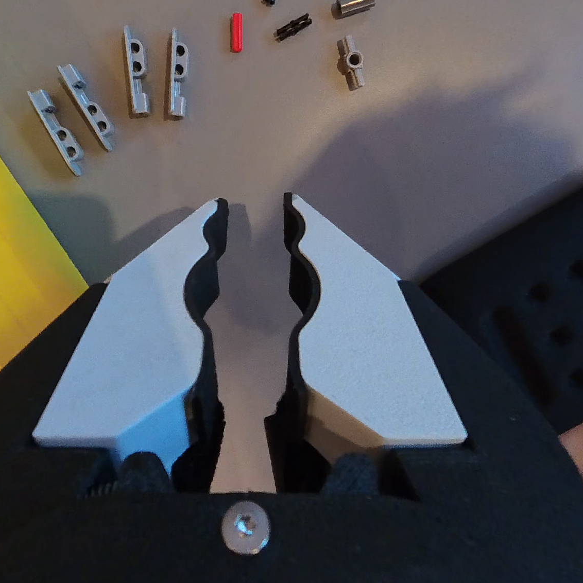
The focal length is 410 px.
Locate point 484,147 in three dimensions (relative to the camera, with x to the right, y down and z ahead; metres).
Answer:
(0.093, -0.072, 0.202)

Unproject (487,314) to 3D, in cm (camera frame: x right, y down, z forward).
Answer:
(8.9, 0.8, 20.2)

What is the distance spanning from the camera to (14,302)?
12.0 cm

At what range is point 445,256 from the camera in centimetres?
21.4

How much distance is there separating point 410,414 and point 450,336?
0.070ft

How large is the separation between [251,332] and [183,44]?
0.463 ft

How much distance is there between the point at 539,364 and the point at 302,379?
0.18 metres

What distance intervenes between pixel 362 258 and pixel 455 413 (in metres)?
0.04

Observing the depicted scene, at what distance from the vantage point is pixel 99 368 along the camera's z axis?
0.07 meters

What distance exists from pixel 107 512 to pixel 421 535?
38mm

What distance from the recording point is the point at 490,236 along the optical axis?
21.4cm

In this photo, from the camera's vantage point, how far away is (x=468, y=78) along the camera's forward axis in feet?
0.63

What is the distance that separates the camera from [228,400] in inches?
8.63

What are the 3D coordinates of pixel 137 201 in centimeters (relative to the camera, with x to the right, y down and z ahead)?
(-7.4, -4.4, 18.9)

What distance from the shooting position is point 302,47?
180 millimetres

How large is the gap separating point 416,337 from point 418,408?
0.02m

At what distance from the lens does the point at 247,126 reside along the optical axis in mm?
186

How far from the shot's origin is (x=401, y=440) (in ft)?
0.23
